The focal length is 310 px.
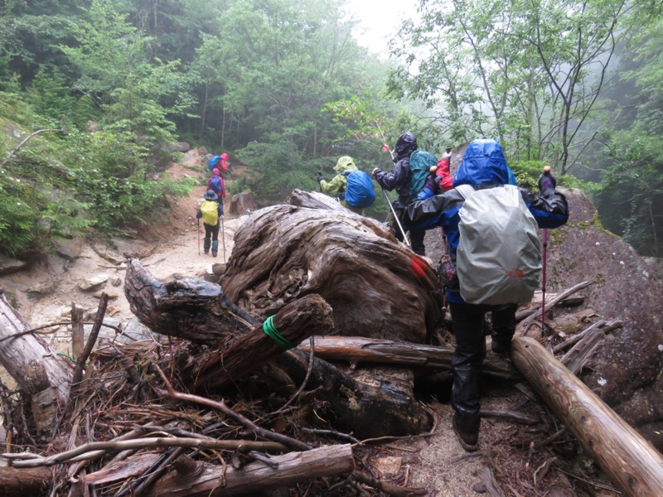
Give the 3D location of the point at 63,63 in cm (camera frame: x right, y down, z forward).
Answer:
(-1280, -884, 1500)

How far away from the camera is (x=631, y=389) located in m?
3.58

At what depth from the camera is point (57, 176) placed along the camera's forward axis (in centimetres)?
731

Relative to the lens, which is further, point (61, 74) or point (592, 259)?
point (61, 74)

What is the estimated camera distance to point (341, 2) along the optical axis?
21297 mm

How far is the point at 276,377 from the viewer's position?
2.37 meters

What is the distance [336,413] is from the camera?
2.61m

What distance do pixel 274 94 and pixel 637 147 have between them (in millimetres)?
15128

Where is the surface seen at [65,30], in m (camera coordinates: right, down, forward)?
(-12.60, -10.36, 14.91)

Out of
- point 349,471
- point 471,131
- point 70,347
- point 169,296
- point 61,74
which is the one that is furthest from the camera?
point 61,74

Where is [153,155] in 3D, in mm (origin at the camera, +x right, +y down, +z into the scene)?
(-6828, -3581, 12070)

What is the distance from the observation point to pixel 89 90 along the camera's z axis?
45.9 feet

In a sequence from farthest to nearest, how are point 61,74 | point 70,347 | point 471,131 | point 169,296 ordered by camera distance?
point 61,74, point 471,131, point 70,347, point 169,296

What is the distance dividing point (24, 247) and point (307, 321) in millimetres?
7738

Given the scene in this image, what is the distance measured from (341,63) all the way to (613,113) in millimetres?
17666

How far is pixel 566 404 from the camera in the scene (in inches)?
105

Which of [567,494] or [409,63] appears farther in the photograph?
[409,63]

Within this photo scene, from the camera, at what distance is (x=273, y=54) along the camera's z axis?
17438mm

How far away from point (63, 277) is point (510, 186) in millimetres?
8619

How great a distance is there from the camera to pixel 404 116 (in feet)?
34.1

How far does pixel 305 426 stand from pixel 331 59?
21162mm

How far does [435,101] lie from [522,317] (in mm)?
7865
